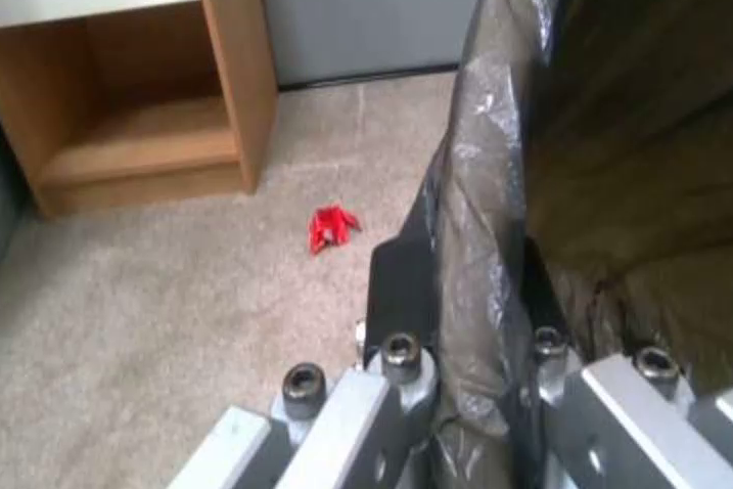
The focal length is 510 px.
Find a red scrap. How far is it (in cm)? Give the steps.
Pixel: (330, 223)
Endpoints: (308, 234), (355, 217)
Size in the image = √((355 - 308)² + (234 - 217)²) = 50 px
Real size ≈ 8.2 cm
Depth = focal length × real size / size in the image = 510 × 8.2 / 50 = 83.6 cm
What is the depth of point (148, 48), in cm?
114.7
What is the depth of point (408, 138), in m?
1.05
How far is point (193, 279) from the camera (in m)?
0.81
